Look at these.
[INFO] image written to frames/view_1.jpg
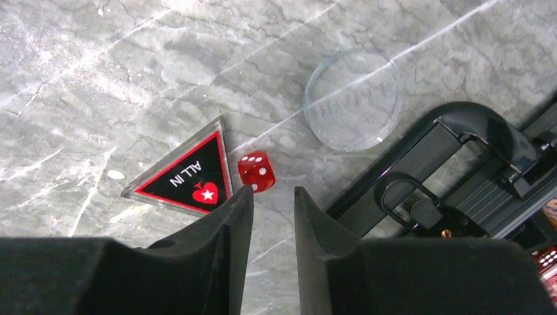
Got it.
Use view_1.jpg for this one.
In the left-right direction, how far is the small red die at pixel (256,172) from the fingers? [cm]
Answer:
Maybe 1.0 cm left.
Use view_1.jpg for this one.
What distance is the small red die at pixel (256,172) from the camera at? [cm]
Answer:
Looks like 16.5 cm.
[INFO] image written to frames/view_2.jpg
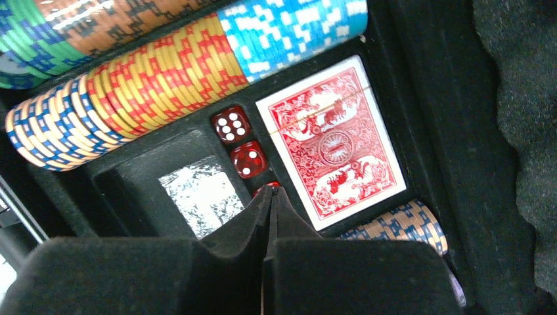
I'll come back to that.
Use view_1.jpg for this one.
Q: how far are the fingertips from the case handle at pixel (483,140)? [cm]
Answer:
It measures 12.1 cm.
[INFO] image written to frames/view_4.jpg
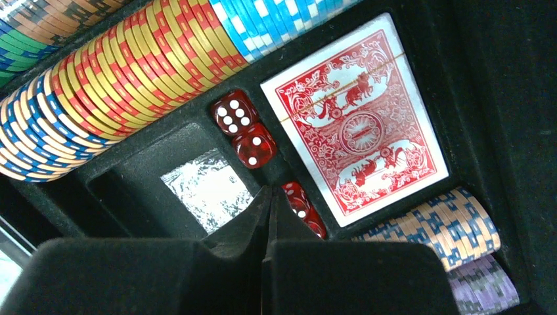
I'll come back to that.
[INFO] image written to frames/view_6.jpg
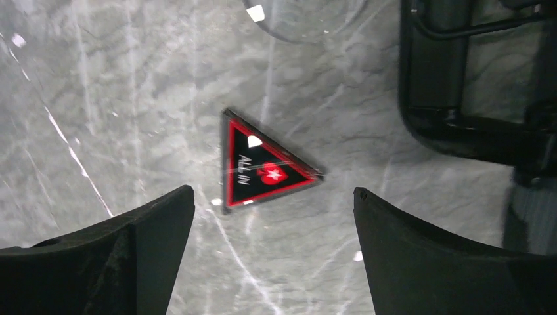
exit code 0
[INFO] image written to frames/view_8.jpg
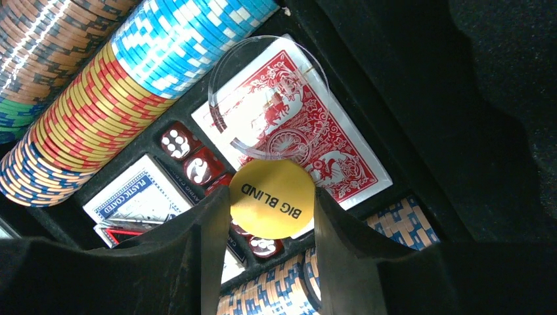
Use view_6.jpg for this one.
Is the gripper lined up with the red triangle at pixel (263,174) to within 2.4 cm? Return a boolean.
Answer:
True
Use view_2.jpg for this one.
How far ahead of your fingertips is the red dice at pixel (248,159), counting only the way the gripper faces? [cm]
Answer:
2.5 cm from the fingertips.
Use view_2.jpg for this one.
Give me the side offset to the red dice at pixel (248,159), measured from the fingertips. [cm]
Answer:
Roughly 1.5 cm left for the red dice at pixel (248,159).
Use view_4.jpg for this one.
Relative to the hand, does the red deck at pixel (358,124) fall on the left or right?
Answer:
That's right.
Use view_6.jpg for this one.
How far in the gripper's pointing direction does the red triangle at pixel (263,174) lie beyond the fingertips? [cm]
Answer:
Around 2.0 cm to go.
